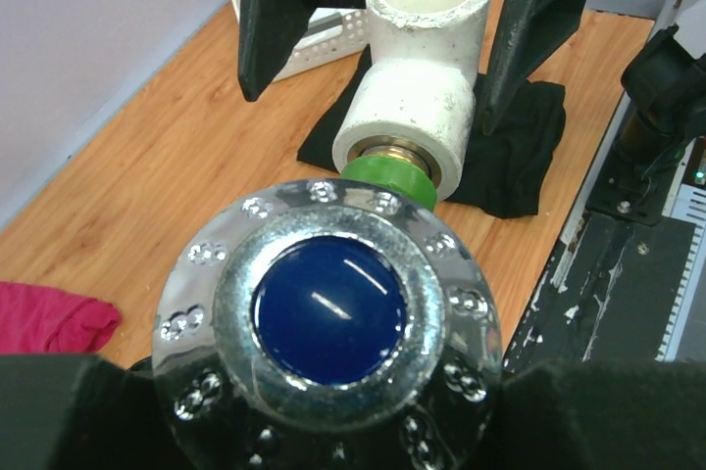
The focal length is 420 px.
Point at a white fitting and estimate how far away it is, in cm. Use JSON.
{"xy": [413, 105], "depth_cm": 10.8}
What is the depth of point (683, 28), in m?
0.370
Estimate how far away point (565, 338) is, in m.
0.419
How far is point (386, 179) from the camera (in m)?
0.103
